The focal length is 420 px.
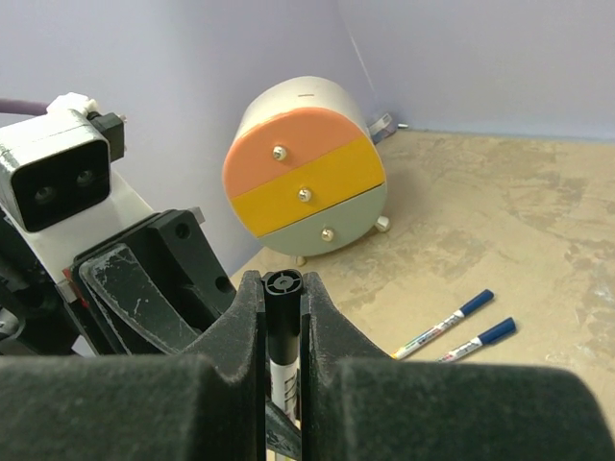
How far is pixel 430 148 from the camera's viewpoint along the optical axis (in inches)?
31.46

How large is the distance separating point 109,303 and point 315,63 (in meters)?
0.771

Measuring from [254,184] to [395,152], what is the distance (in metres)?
0.367

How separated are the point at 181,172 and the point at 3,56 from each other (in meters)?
0.304

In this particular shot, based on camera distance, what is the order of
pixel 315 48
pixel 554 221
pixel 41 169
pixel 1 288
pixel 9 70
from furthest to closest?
1. pixel 315 48
2. pixel 9 70
3. pixel 554 221
4. pixel 1 288
5. pixel 41 169

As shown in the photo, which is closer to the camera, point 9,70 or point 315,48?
point 9,70

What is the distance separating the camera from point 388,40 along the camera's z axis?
802 millimetres

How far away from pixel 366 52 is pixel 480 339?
0.645 meters

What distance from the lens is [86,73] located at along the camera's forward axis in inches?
24.64

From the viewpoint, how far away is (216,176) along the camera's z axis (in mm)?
780

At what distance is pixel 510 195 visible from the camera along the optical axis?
60.4 cm

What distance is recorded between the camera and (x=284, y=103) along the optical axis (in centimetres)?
58.3

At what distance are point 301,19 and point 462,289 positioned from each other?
0.590 metres

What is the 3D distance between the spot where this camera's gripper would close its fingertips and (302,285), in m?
0.024

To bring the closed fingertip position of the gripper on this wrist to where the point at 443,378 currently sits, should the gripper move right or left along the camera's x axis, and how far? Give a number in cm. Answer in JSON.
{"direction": "right", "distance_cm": 1.9}

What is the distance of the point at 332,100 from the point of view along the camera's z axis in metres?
0.596

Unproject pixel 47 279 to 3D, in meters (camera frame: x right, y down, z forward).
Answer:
(-0.153, 0.029, 0.235)

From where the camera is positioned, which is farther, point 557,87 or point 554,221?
point 557,87

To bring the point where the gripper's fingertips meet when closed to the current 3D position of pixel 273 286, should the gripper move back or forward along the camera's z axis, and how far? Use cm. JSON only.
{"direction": "back", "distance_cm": 2.3}

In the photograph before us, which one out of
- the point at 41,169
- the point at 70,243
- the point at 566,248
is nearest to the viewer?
the point at 41,169

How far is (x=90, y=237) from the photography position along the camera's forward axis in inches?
7.30

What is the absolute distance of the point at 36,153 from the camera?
153mm

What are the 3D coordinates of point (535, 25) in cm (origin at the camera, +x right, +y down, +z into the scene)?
(31.3, -28.2, 58.2)

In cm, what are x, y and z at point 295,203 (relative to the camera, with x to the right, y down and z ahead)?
(-1.9, -4.0, 62.0)

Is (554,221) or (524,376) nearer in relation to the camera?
(524,376)

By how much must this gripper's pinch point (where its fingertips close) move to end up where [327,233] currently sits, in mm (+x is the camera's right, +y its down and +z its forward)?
(38, -12, 494)

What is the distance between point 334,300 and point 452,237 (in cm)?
19.0
